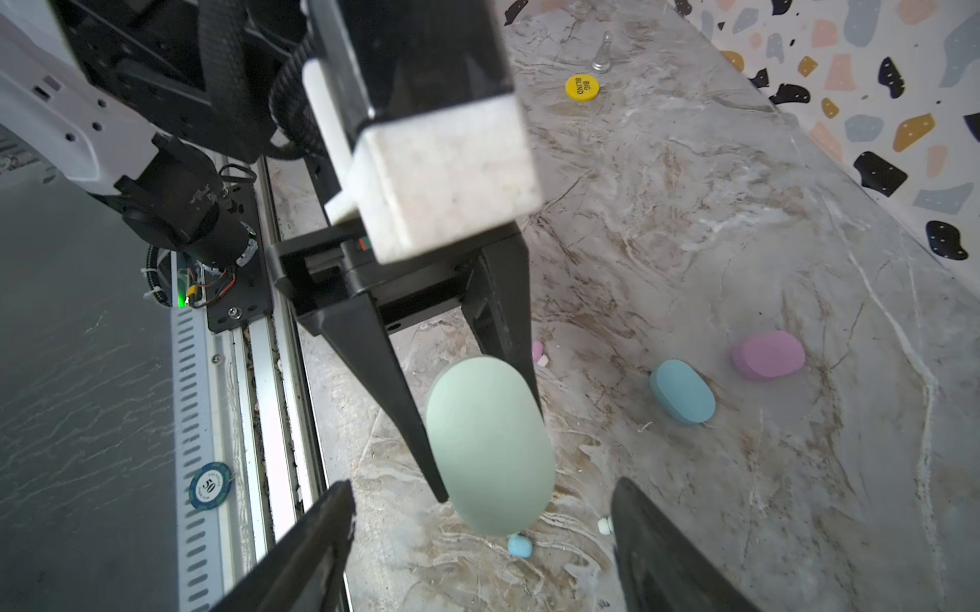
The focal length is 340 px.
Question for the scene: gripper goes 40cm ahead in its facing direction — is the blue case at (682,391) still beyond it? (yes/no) No.
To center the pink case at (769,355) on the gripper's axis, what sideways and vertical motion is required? 28.5cm to the right; 10.7cm down.
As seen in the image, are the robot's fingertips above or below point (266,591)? Above.
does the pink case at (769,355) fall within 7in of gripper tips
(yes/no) No.
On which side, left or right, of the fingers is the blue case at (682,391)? Right.
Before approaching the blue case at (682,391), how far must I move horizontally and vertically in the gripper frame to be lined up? 19.4cm to the right; 13.0cm down.
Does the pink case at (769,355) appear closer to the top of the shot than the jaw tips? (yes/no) Yes.
